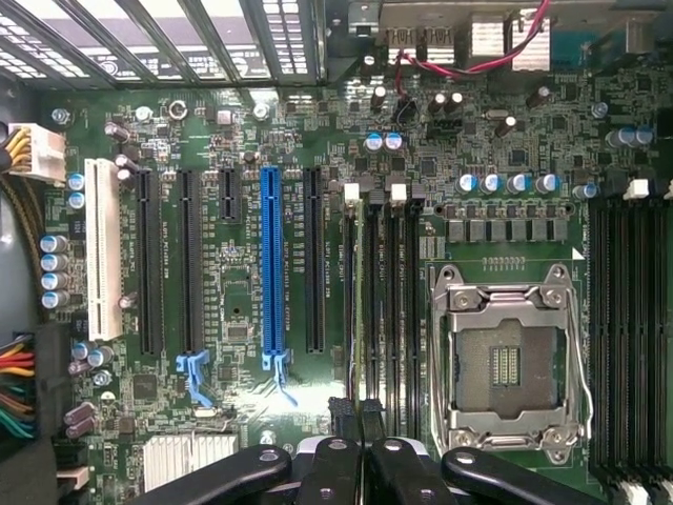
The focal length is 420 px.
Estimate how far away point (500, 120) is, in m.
0.207
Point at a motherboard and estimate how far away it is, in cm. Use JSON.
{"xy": [286, 251], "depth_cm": 20.8}
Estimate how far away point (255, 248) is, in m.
0.208
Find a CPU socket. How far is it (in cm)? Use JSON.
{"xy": [508, 379], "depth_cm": 20.8}
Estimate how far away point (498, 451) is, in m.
0.210
